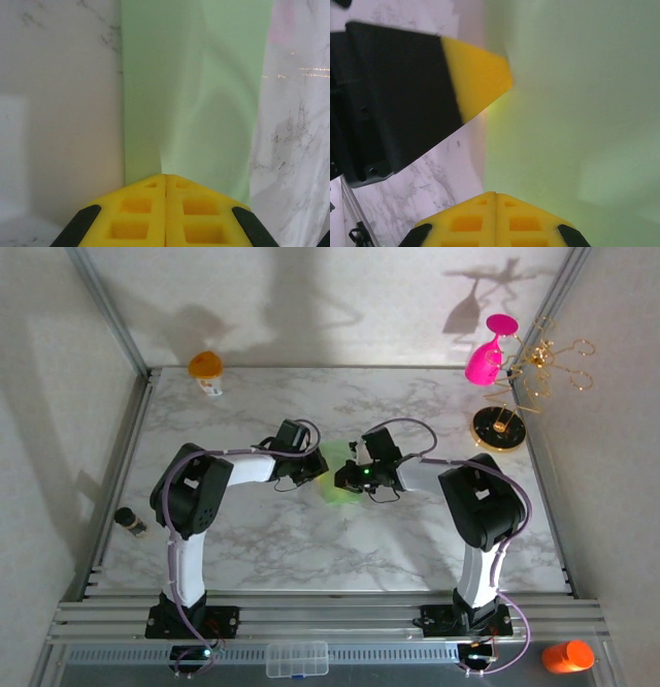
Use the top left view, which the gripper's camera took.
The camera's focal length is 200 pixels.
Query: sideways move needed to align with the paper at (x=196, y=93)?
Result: right: 1.3 centimeters
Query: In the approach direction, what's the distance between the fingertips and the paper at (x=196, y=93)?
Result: ~2.1 centimeters
